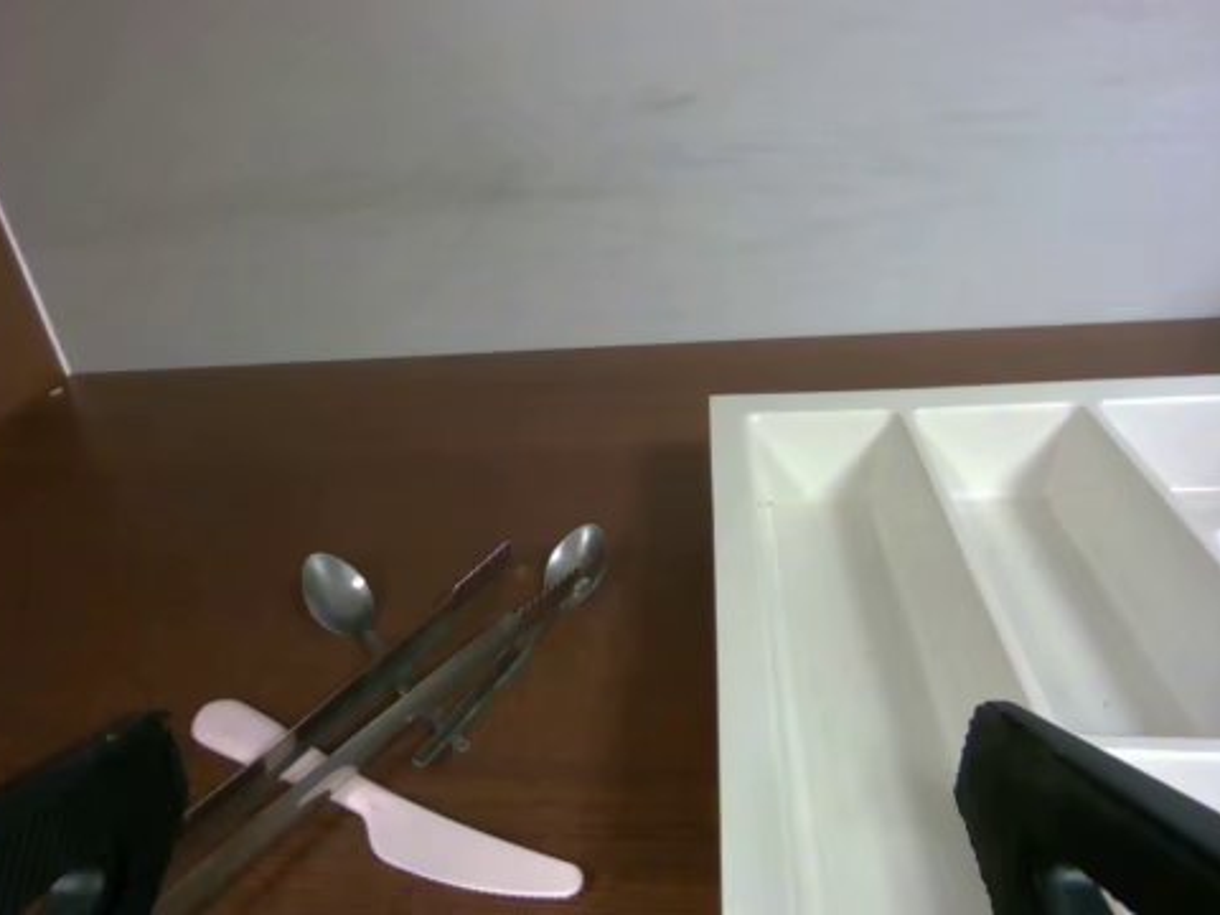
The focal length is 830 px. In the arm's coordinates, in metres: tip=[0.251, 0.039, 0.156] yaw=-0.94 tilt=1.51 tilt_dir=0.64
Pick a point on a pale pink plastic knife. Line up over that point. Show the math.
Pale pink plastic knife: at (425, 842)
Where the gripper would land: below the image
Error right in the image ≈ -0.067 m
Error up in the image ≈ 0.106 m
Image right, in the arm's axes = (cos(yaw), sin(yaw)) = (cos(-0.94), sin(-0.94)) = (0.590, -0.808)
Image up, in the arm's axes = (-sin(yaw), cos(yaw)) = (0.808, 0.590)
Move = error right · image right + error up · image up = -0.067 · (0.590, -0.808) + 0.106 · (0.808, 0.590) = (0.046, 0.117) m
Goal = tip + move = (0.251, 0.039) + (0.046, 0.117) = (0.297, 0.156) m
Length of the move = √(0.046² + 0.117²) = 0.126 m
Lined up already (within 0.02 m)? 0.126 ≥ 0.02, so no
